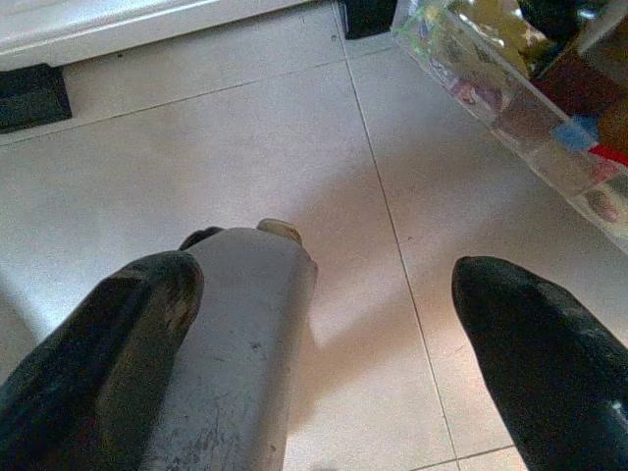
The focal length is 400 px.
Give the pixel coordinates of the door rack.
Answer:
(509,108)

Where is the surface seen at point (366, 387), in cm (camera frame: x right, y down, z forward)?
(7.0, 21.0, 53.3)

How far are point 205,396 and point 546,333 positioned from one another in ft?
0.239

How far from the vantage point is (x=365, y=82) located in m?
0.552

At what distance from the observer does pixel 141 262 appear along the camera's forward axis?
0.084 meters

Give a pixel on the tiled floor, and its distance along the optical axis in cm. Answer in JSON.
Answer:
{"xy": [245, 148], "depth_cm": 56.4}

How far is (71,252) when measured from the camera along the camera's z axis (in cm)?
58.1

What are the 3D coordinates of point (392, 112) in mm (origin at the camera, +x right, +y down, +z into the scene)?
(107, -162, 546)

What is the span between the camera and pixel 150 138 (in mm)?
579

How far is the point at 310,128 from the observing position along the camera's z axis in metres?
0.557

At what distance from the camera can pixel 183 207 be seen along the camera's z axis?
568 millimetres

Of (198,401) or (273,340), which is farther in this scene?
(273,340)

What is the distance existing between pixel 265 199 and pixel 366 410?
317 mm

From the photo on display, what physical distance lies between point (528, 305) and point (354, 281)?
471 mm

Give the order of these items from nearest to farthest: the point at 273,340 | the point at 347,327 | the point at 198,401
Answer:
the point at 198,401 < the point at 273,340 < the point at 347,327

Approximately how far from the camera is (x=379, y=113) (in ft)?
1.798

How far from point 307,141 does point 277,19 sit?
0.186 m

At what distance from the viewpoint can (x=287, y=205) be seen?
0.554 meters

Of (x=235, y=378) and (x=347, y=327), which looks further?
(x=347, y=327)
